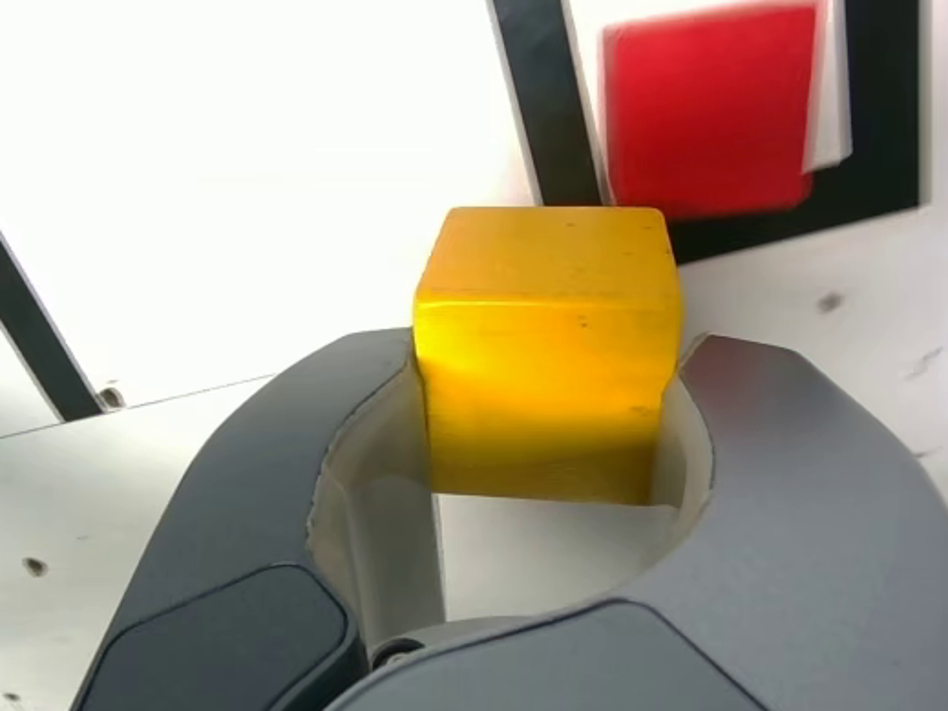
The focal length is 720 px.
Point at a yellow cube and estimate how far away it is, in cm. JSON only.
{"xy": [548, 346], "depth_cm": 10.5}
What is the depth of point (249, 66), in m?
0.20
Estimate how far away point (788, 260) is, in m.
0.20
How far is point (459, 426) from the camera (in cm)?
11.5
